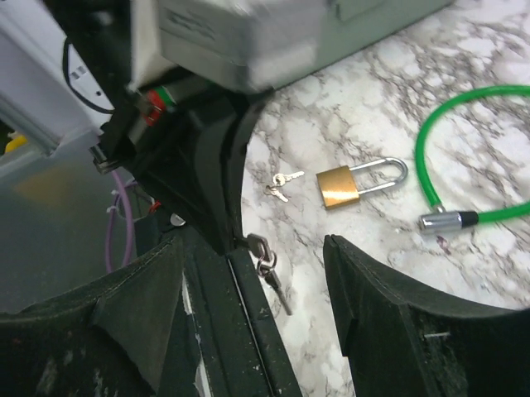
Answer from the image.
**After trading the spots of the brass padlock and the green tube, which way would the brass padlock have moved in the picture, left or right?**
right

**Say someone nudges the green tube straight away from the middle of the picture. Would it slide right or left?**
right

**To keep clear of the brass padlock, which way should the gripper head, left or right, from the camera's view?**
left

